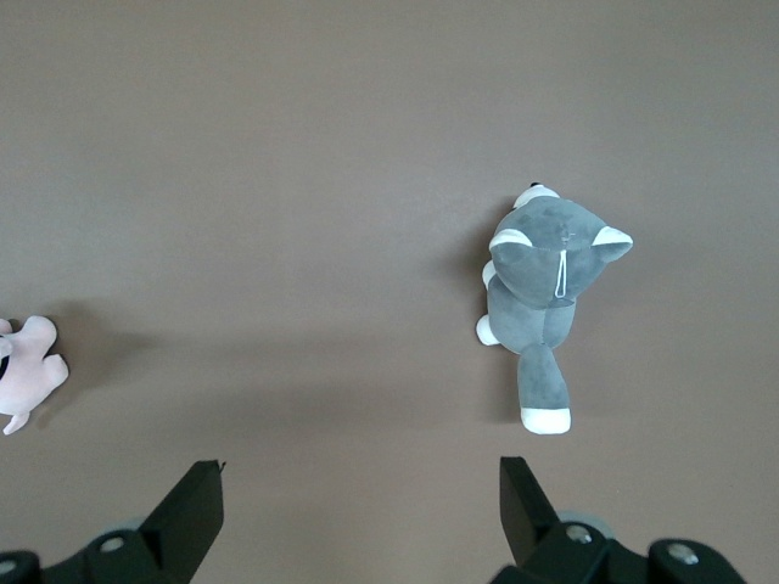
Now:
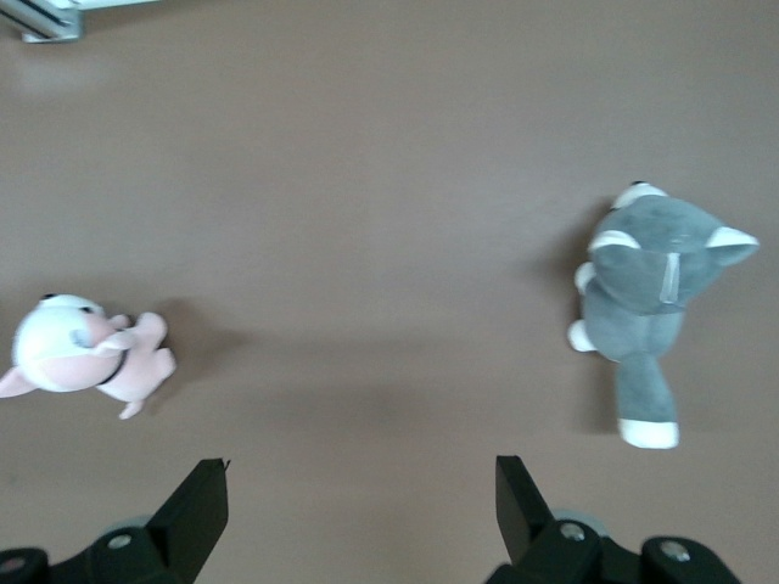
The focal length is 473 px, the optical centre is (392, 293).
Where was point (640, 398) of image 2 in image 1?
[538, 387]
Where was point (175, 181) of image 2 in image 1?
[64, 173]
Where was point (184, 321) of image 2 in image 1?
[77, 325]
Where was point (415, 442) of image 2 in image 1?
[329, 440]
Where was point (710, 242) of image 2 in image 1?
[594, 240]
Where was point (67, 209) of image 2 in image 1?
out of view
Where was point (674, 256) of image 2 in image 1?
[563, 253]
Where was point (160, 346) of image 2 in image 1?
[48, 352]
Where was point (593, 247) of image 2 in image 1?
[492, 245]
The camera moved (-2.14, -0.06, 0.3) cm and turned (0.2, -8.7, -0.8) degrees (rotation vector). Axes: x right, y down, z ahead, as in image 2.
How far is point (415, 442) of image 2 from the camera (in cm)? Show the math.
Same point in image 1: (329, 440)
Lens distortion: small
Without the rotation = (329, 440) rotated by (-0.2, 8.7, 0.8) degrees = (399, 440)
Parallax in x = 399 - 415 = -16 px
Pixels from centre = 399 - 392 = 7 px
Depth = (focal length · move right - pixels from centre · move ahead) / parallax = (473 · (-2.14) - 7 · 0.3) / (-16) = (-1012.22 - 2.1) / (-16) = -1014.32 / (-16) = 63.4 cm
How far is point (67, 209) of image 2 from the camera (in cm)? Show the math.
Same point in image 1: out of view, so can't triangulate
Estimated depth ≈ 68.2 cm
